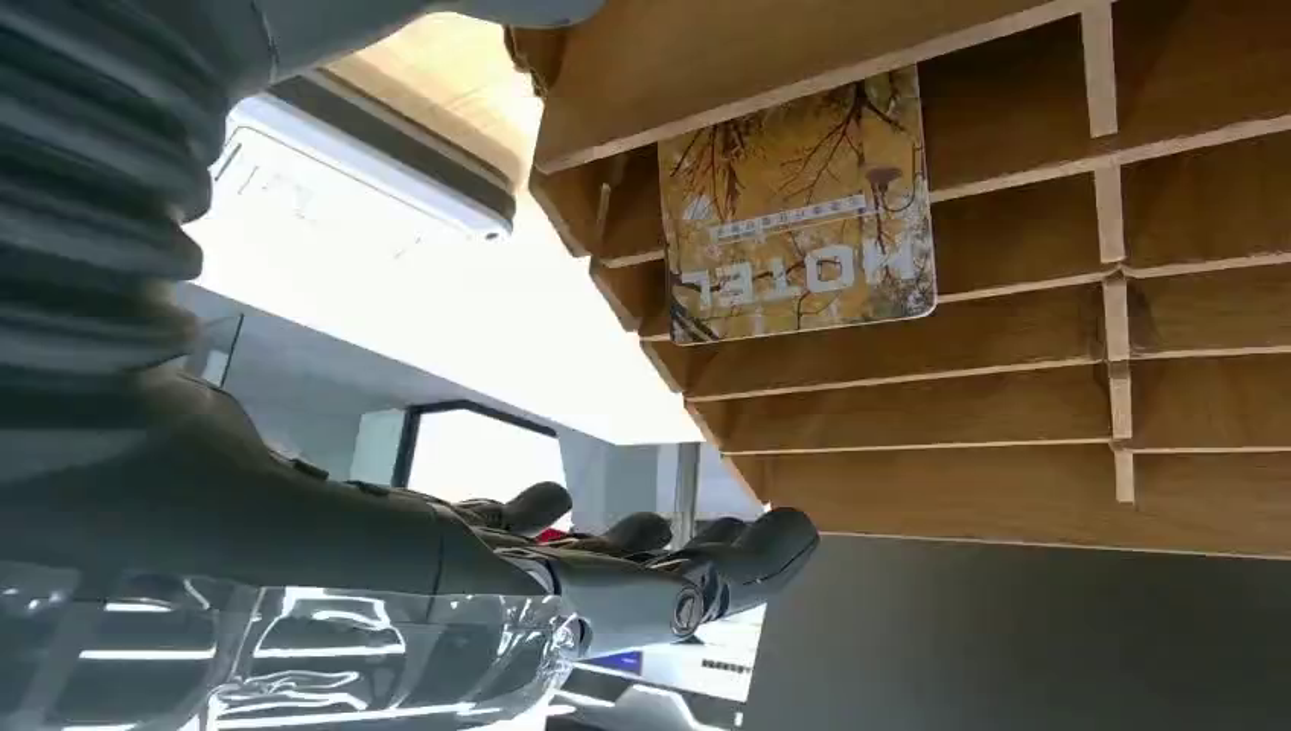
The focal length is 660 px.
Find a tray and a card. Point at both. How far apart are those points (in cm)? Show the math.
Tray: pixel (975, 396), depth ≈ 16.3 cm
Card: pixel (796, 213), depth ≈ 12.4 cm
Difference across the image ≈ 6.4 cm
Depth difference = 16.3 - 12.4 = 3.9 cm
Straight-line distance = sqrt(difference across the image^2 + depth difference^2) = sqrt(6.4^2 + 3.9^2) = 7.5 cm
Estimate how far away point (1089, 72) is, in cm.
9.5
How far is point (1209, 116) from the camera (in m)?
0.093
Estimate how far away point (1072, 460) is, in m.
0.170
